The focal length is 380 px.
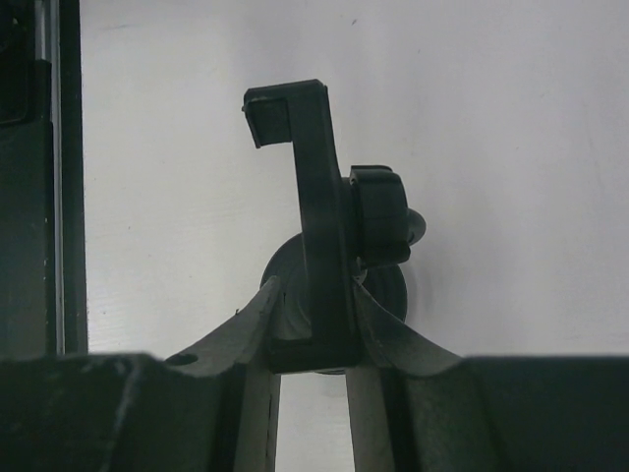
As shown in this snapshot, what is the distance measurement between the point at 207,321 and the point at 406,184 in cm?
20.3

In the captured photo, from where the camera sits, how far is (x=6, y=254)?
0.357 metres

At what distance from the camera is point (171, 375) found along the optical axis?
0.134 ft

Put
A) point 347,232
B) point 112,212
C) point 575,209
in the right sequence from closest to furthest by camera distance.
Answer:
point 347,232 < point 575,209 < point 112,212

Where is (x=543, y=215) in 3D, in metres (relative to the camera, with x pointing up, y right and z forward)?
(0.020, 0.181, 0.301)

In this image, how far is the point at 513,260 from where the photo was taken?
0.984 feet

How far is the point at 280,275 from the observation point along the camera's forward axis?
0.299m

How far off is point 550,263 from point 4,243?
482mm

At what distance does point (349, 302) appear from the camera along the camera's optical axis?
0.343 ft

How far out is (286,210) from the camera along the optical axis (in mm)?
330

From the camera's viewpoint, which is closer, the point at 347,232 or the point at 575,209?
the point at 347,232

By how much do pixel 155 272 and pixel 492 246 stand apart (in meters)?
0.286

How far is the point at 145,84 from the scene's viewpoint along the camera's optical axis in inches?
14.39

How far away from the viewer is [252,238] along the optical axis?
0.331m

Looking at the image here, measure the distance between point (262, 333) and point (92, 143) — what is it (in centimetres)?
35.8

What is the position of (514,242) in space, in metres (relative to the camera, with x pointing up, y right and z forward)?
(-0.001, 0.157, 0.302)

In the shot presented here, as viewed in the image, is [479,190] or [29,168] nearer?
[479,190]

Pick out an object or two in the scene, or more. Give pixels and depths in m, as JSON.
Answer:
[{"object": "clip-shaped cradle", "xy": [307, 167], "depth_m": 0.108}]
